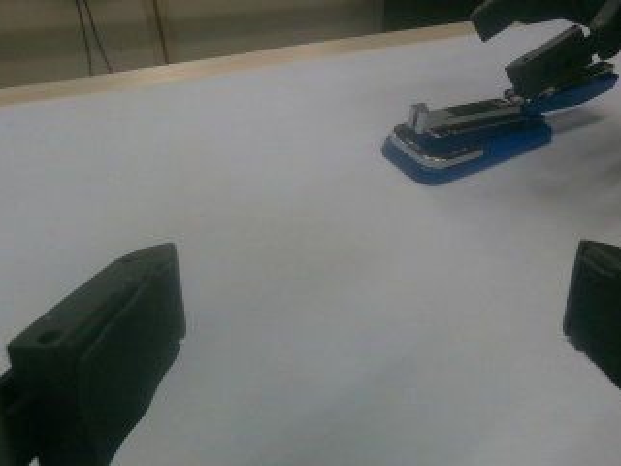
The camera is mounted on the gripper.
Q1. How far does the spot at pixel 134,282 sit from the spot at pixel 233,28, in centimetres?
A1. Approximately 158.2cm

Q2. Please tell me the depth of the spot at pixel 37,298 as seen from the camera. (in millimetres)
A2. Approximately 200mm

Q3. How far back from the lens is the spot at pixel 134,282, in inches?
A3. Approximately 3.0in

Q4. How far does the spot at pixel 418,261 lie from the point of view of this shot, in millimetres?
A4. Approximately 221mm

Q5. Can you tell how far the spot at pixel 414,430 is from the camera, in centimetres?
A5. Approximately 15.6cm

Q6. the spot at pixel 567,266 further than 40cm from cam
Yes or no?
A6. No

